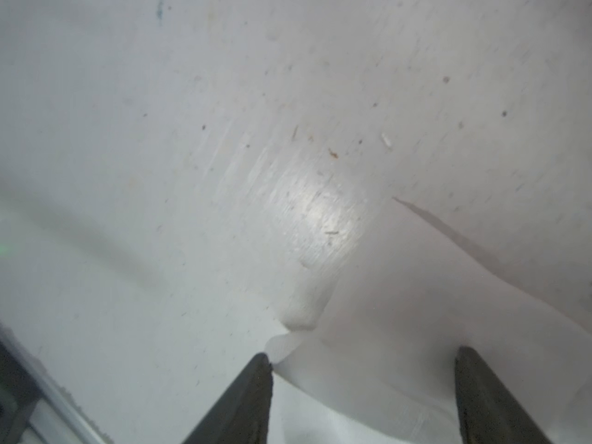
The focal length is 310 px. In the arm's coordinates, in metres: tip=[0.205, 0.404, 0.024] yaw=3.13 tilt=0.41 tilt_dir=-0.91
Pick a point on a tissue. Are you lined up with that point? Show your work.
Tissue: pixel (430, 334)
Going straight down, the gripper lands at: (351, 349)
Error right in the image ~ 0.026 m
Error up in the image ~ 0.009 m
Image right, in the arm's axes = (cos(yaw), sin(yaw)) = (cos(3.13), sin(3.13)) = (-1.000, 0.012)
Image up, in the arm's axes = (-sin(yaw), cos(yaw)) = (-0.012, -1.000)
Move = error right * image right + error up * image up = 0.026 * (-1.000, 0.012) + 0.009 * (-0.012, -1.000) = (-0.026, -0.009) m
Goal = tip + move = (0.205, 0.404) + (-0.026, -0.009) = (0.179, 0.395) m
Distance to move = sqrt((-0.026)**2 + (-0.009)**2) = 0.028 m
Lined up (within 0.02 m)? 0.028 >= 0.02, so no
